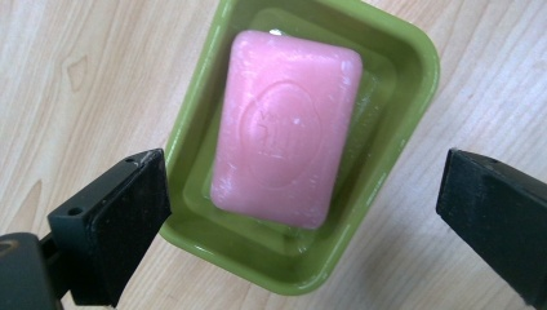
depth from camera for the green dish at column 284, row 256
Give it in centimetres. about 14.6 centimetres
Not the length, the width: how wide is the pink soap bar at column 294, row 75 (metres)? about 0.049 metres
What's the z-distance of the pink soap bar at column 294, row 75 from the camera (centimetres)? about 10.5 centimetres
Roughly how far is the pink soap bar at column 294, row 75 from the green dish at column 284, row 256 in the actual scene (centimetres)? about 9.2 centimetres
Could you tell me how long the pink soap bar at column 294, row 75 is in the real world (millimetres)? about 74 millimetres
